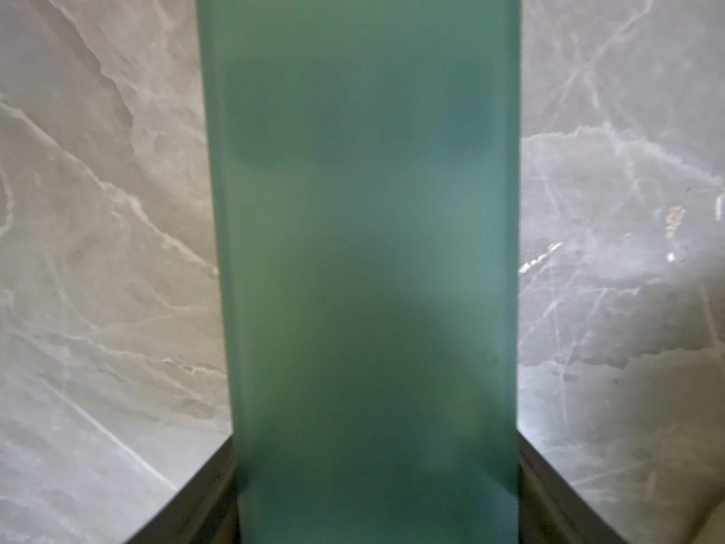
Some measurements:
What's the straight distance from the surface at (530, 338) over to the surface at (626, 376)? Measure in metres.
0.038 m
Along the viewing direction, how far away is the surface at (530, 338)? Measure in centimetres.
11.1 cm
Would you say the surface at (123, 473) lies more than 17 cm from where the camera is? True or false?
false
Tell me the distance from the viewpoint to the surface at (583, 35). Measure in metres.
0.105 m
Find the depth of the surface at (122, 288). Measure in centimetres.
11.7 cm
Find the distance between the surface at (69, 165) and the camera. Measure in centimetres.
11.4 cm
